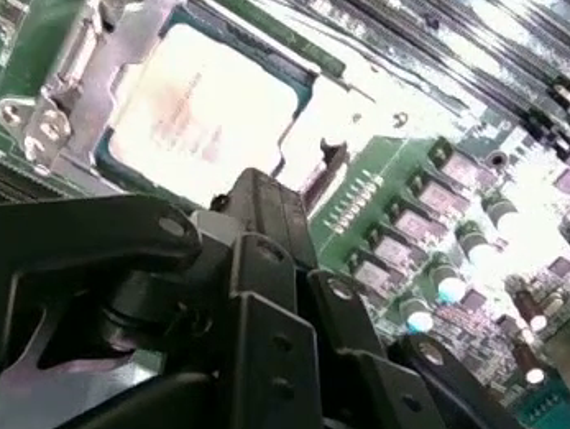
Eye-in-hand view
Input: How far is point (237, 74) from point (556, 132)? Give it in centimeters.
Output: About 8.4 centimeters, straight-line.
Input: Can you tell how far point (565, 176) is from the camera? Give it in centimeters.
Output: Roughly 20.0 centimeters.
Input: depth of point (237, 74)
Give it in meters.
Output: Looks like 0.173 meters.
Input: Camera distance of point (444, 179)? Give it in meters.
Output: 0.196 meters or so.
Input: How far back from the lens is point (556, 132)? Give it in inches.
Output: Somewhere near 7.0 inches.
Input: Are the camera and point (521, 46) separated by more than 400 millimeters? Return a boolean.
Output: False
